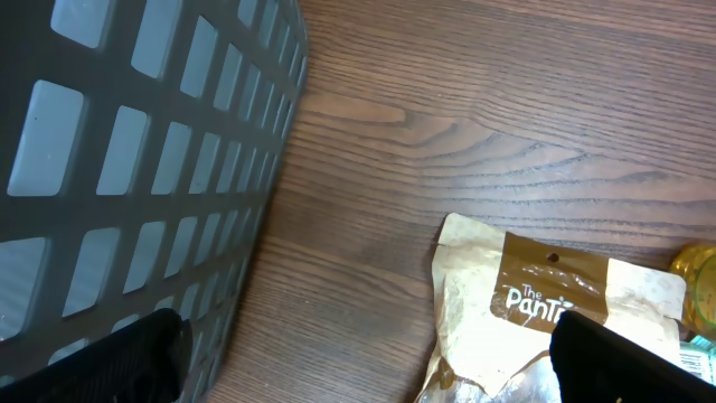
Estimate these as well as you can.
Input: To get the grey plastic basket seen at x=152, y=85 to the packet seen at x=510, y=280, which way does it have to go in the frame: down or up?
Output: down
Input: if the gripper shifts left, is it moving toward the grey plastic basket seen at x=152, y=85?
Output: yes
Input: If the robot picked up the packet seen at x=510, y=280, would it need to carry it left or right to reach the grey plastic basket seen at x=152, y=85?
Output: left
Input: Suppose the packet seen at x=510, y=280 doesn't move. Would the grey plastic basket seen at x=152, y=85 have to travel farther from the camera or closer to the camera to reach it?
Output: farther
